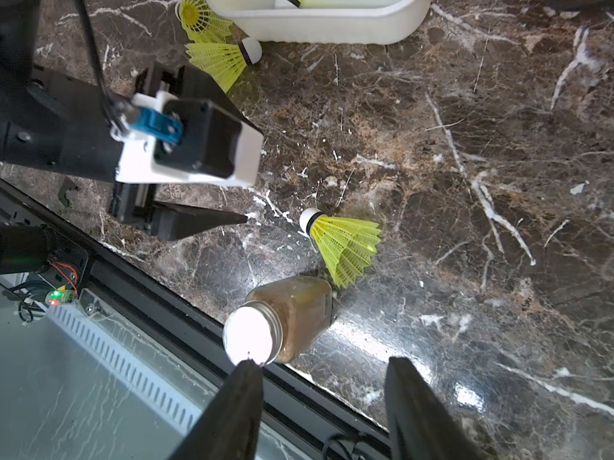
The white storage box near (x=377, y=12), left or right of the fingertips, and how much?
=> Right 43 millimeters
What forward advance puts the fingertips level with the shuttlecock near (x=347, y=238)?
=> About 165 millimeters
From the tips of the fingers, how far forward along the approach axis is the white storage box near (x=377, y=12)?
=> About 233 millimeters
